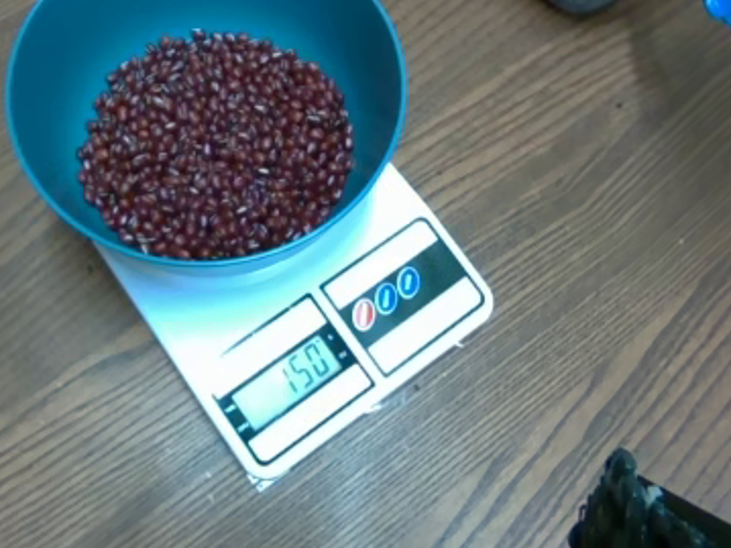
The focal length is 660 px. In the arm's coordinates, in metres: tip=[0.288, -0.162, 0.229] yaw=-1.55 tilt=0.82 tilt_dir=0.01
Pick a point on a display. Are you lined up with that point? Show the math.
Display: pixel (290, 373)
Where the gripper would land if it went straight down: (267, 511)
Gap right in the picture: about 0.009 m
Gap up in the picture: about 0.063 m
Picture right, in the arm's axes = (cos(yaw), sin(yaw)) = (cos(-1.55), sin(-1.55)) = (0.021, -1.000)
Picture up, in the arm's axes = (-sin(yaw), cos(yaw)) = (1.000, 0.021)
Move = gap right * picture right + gap up * picture up = 0.009 * (0.021, -1.000) + 0.063 * (1.000, 0.021) = (0.063, -0.008) m
New position = tip + move = (0.288, -0.162) + (0.063, -0.008) = (0.351, -0.170) m
Distance to move = sqrt(0.063^2 + (-0.008)^2) = 0.064 m
Lined up (within 0.02 m)? 0.064 >= 0.02, so no
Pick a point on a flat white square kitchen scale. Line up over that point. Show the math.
Flat white square kitchen scale: pixel (188, 331)
Where the gripper would land if it went straight down: (267, 511)
Gap right in the picture: about -0.040 m
Gap up in the picture: about 0.082 m
Picture right, in the arm's axes = (cos(yaw), sin(yaw)) = (cos(-1.55), sin(-1.55)) = (0.021, -1.000)
Picture up, in the arm's axes = (-sin(yaw), cos(yaw)) = (1.000, 0.021)
Move = gap right * picture right + gap up * picture up = -0.040 * (0.021, -1.000) + 0.082 * (1.000, 0.021) = (0.081, 0.042) m
New position = tip + move = (0.288, -0.162) + (0.081, 0.042) = (0.369, -0.120) m
Distance to move = sqrt(0.081^2 + 0.042^2) = 0.091 m
Lined up to begin with (within 0.02 m)? 0.091 >= 0.02, so no
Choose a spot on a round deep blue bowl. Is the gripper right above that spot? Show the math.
Round deep blue bowl: pixel (55, 72)
Where the gripper would land if it went straight down: (267, 511)
Gap right in the picture: about -0.101 m
Gap up in the picture: about 0.185 m
Picture right, in the arm's axes = (cos(yaw), sin(yaw)) = (cos(-1.55), sin(-1.55)) = (0.021, -1.000)
Picture up, in the arm's axes = (-sin(yaw), cos(yaw)) = (1.000, 0.021)
Move = gap right * picture right + gap up * picture up = -0.101 * (0.021, -1.000) + 0.185 * (1.000, 0.021) = (0.183, 0.105) m
New position = tip + move = (0.288, -0.162) + (0.183, 0.105) = (0.471, -0.057) m
Distance to move = sqrt(0.183^2 + 0.105^2) = 0.211 m
Lined up (within 0.02 m)? 0.211 >= 0.02, so no
